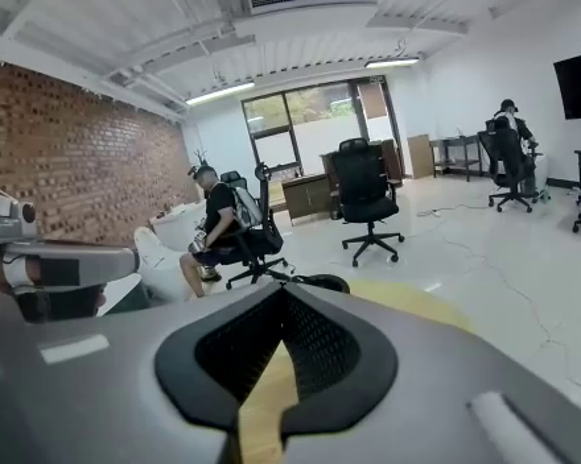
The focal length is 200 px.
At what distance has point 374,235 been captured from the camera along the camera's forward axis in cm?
200.0

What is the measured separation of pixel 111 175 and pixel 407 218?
3732 millimetres

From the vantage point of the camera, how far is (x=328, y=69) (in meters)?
3.247

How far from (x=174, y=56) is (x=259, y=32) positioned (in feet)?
4.067

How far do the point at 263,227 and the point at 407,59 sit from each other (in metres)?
4.164

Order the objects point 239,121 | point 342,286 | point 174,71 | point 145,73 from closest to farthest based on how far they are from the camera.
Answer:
1. point 342,286
2. point 145,73
3. point 174,71
4. point 239,121

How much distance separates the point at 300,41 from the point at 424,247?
11.148ft

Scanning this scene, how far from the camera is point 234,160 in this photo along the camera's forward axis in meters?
4.017

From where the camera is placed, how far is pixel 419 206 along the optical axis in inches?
107.62

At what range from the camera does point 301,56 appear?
2734mm

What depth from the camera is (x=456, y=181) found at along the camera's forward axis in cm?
319.1

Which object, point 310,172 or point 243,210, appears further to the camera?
point 310,172

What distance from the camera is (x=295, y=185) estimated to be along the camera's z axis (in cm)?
321.9

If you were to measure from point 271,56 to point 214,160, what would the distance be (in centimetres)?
241.6

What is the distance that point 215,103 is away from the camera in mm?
3589

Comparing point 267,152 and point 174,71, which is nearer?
point 174,71

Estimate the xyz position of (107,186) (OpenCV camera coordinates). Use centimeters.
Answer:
(-200.3, -40.8, 167.2)

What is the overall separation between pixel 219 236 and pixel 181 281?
2.654 feet

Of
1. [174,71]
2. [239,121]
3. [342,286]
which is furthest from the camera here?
[239,121]

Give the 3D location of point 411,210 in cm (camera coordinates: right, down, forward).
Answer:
(178.9, -26.9, 269.4)

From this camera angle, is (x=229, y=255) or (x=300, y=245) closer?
(x=229, y=255)

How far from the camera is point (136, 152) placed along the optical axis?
2.181 metres

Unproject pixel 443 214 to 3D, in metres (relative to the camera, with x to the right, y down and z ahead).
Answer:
(2.019, -0.161, 2.283)
